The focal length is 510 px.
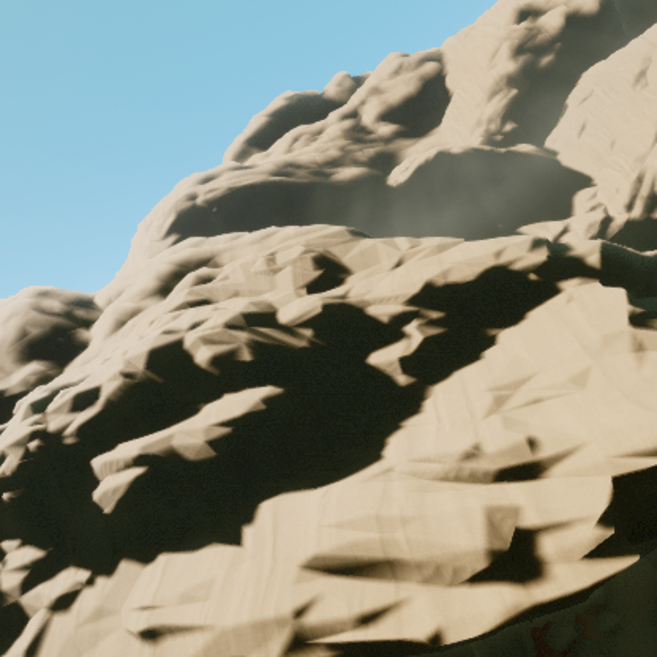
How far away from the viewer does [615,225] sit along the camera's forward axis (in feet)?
162

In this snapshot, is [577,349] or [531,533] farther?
[577,349]

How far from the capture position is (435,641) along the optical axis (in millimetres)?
8052

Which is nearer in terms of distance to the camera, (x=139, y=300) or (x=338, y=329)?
(x=338, y=329)

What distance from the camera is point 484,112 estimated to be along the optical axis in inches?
2580

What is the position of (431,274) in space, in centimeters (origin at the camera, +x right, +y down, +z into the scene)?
(325, -171, 1528)

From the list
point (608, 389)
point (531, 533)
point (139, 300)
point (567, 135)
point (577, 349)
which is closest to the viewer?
point (531, 533)

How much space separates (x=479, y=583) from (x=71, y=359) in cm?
2072

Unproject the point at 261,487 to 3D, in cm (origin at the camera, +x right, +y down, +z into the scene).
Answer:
(-153, 382, 1267)

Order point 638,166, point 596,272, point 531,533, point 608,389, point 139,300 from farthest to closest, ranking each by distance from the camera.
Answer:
point 638,166 > point 139,300 > point 596,272 > point 608,389 > point 531,533

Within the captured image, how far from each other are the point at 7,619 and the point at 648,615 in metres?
31.1

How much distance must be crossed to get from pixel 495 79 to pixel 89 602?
236ft

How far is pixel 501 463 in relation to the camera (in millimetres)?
9553

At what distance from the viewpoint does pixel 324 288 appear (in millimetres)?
18171

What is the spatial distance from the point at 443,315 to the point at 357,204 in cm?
5492

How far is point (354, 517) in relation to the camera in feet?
32.9

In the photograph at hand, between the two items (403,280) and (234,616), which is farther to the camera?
(403,280)

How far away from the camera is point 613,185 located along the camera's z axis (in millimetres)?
49815

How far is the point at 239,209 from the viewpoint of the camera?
6713cm

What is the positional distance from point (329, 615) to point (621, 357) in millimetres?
7960

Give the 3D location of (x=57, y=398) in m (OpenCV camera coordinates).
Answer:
(-8.20, 2.13, 17.06)

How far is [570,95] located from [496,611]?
6776 centimetres

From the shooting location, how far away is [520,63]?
65.3 meters
